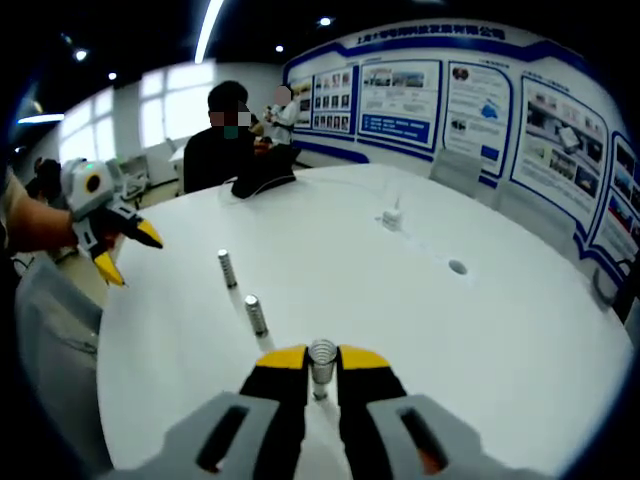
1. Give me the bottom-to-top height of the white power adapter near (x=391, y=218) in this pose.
Roughly 4.1 cm
